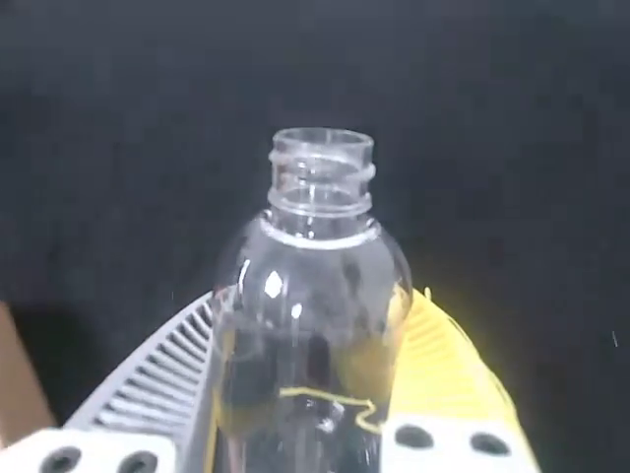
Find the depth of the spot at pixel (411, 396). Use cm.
About 9.1 cm.
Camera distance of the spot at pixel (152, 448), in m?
About 0.074 m.
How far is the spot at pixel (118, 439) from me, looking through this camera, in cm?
About 7.4 cm.
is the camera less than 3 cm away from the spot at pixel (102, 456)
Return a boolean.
False
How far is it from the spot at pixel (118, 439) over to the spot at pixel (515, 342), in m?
About 0.202 m.
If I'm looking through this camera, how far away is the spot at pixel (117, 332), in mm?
About 238 mm.
